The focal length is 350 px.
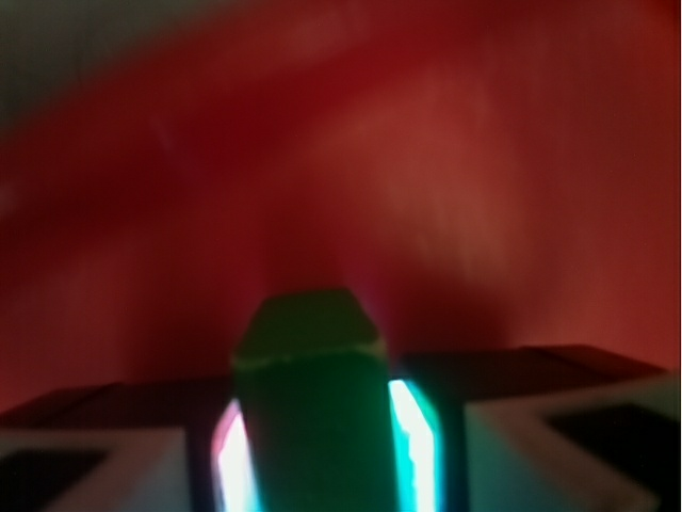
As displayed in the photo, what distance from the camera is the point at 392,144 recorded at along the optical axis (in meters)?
0.072

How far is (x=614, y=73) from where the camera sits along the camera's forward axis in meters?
0.072

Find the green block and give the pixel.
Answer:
(309,364)

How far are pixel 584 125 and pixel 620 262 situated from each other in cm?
3.4

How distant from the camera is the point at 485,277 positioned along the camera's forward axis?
3.09 inches

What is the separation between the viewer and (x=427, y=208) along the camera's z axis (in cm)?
7.5

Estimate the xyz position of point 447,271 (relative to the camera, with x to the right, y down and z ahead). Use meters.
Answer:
(0.027, 0.002, 0.077)

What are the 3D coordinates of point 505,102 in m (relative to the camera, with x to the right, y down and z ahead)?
(0.038, -0.033, 0.072)

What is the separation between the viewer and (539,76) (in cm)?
7.1

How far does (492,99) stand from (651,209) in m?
0.050

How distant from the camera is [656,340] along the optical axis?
0.280 ft

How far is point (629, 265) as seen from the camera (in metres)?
0.081

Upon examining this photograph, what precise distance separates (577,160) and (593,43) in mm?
26

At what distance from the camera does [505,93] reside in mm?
71

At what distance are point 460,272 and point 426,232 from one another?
12mm
